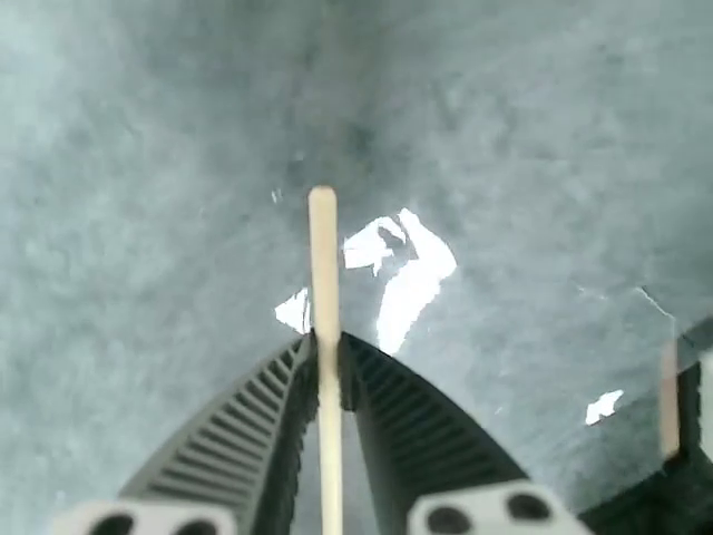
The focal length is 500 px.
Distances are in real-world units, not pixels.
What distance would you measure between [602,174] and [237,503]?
126 millimetres

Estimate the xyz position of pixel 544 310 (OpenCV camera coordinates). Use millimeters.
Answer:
(62, 14, 164)

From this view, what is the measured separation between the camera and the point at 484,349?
17.1 centimetres

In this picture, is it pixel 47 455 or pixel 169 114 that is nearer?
pixel 169 114

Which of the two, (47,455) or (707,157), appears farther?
(47,455)

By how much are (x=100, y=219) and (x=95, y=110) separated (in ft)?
0.10

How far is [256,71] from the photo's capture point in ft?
0.42

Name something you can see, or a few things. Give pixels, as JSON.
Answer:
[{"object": "single chopstick", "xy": [322, 256]}]

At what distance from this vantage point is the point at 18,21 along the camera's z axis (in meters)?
0.12

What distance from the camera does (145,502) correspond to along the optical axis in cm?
7.6

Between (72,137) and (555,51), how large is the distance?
129 millimetres

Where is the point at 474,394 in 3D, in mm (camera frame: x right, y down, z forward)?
(43, 45, 181)

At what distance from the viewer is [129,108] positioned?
0.13 meters

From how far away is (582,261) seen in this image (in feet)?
0.51

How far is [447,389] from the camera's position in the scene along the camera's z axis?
18.0cm

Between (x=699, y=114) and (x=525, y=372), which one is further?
(x=525, y=372)

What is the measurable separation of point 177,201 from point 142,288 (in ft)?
0.11

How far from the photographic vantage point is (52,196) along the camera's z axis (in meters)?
0.15
